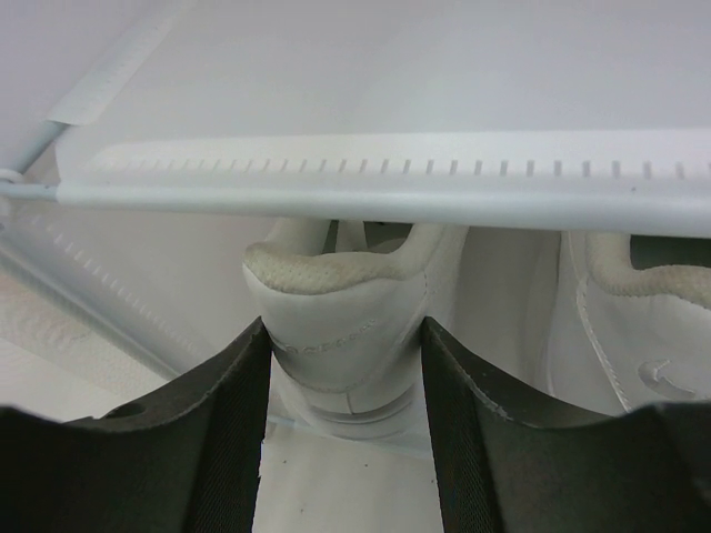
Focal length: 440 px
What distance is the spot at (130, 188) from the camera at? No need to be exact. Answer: 9 centimeters, roughly.
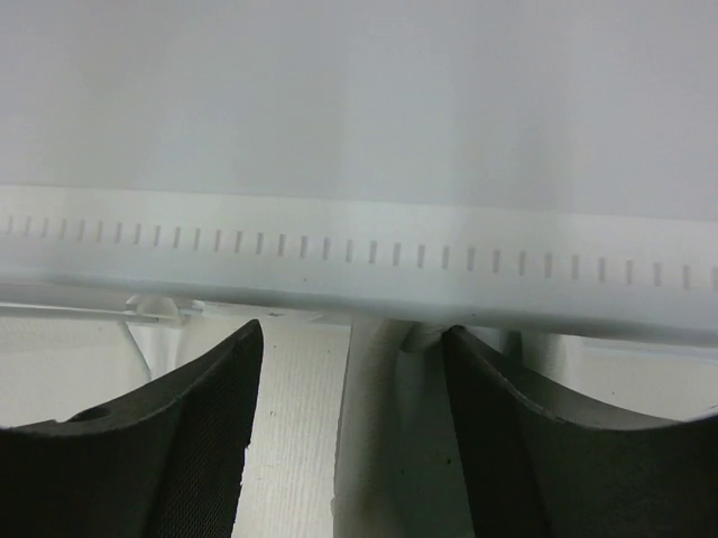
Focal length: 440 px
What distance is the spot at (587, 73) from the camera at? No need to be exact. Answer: 7 centimeters, roughly.
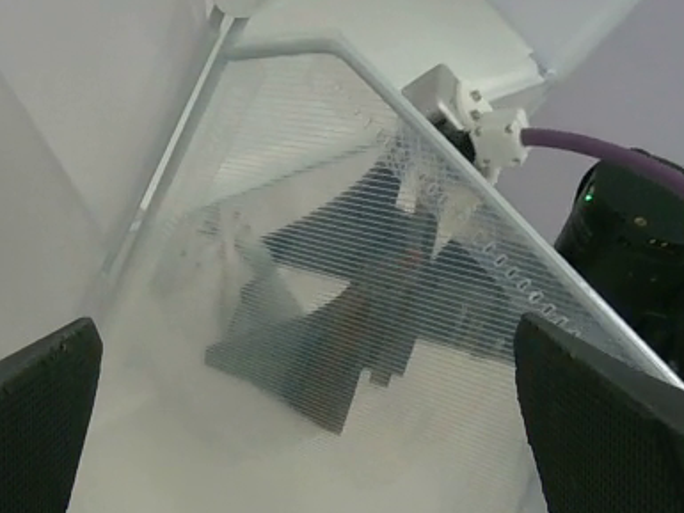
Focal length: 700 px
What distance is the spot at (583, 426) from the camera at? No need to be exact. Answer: 11 centimeters, roughly.
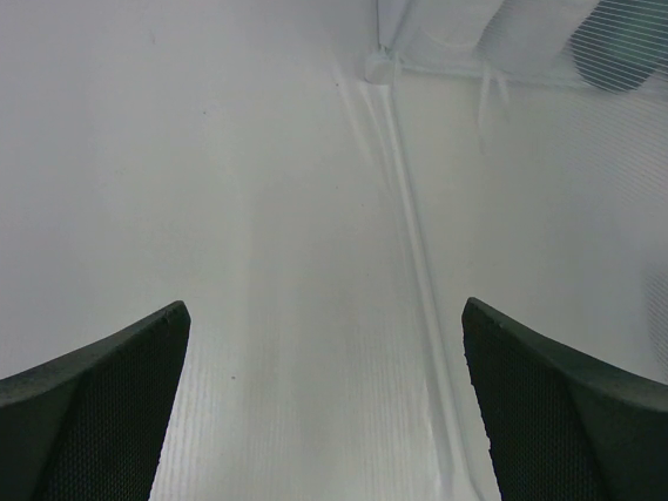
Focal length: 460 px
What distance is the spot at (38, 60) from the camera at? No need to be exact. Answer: 40 centimeters, roughly.
